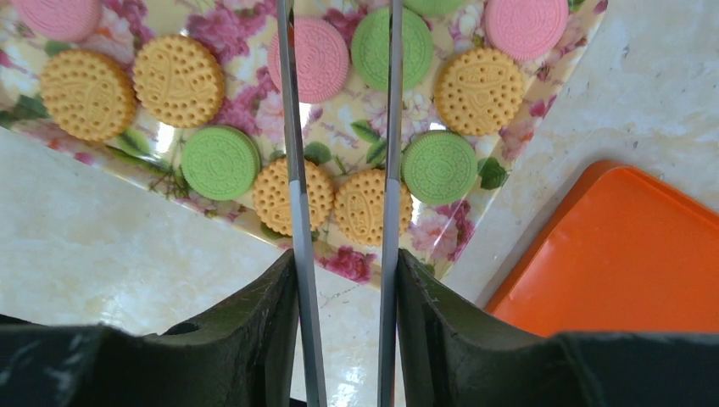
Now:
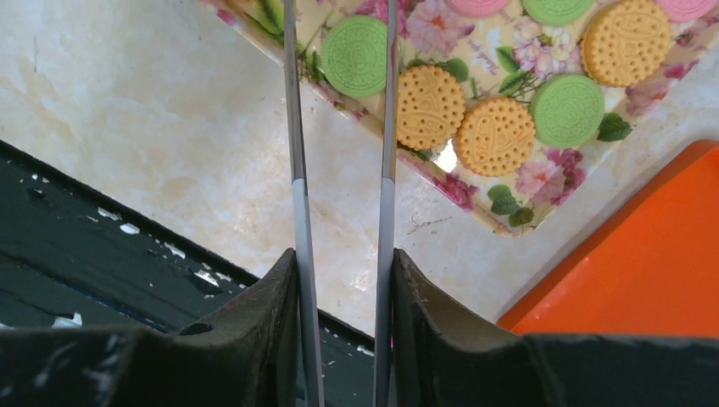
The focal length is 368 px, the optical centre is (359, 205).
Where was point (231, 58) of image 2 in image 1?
[110, 186]
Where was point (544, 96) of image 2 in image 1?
[409, 160]
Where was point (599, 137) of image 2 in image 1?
[481, 185]
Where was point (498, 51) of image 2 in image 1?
[354, 126]
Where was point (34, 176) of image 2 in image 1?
out of view
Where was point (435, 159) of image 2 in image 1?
[324, 237]
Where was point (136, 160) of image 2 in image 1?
[54, 289]
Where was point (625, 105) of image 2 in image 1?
[500, 148]
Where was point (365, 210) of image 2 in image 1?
hidden
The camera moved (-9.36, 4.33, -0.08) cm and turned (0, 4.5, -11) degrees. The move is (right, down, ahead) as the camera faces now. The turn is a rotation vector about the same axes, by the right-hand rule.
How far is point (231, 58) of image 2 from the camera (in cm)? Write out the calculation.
Match in image 1: (110, 186)
Lens distortion: small
Without the rotation = (110, 186) rotated by (0, -4.5, 11) degrees = (74, 132)
Disparity in x = 74 − 231 = -157 px
Pixels from centre = 74 − 359 = -285 px
Depth = (focal length × move right − pixels from centre × move ahead) / disparity = (368 × (-9.36) − (-285) × (-0.08)) / (-157) = (-3444.48 − 22.8) / (-157) = -3467.28 / (-157) = 22.1 cm
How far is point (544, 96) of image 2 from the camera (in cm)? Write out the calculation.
Match in image 1: (409, 160)
Lens distortion: small
Without the rotation = (409, 160) rotated by (0, -4.5, 11) degrees = (388, 168)
Disparity in x = 388 − 544 = -156 px
Pixels from centre = 388 − 359 = 29 px
Depth = (focal length × move right − pixels from centre × move ahead) / disparity = (368 × (-9.36) − 29 × (-0.08)) / (-156) = (-3444.48 − (-2.32)) / (-156) = -3442.16 / (-156) = 22.1 cm
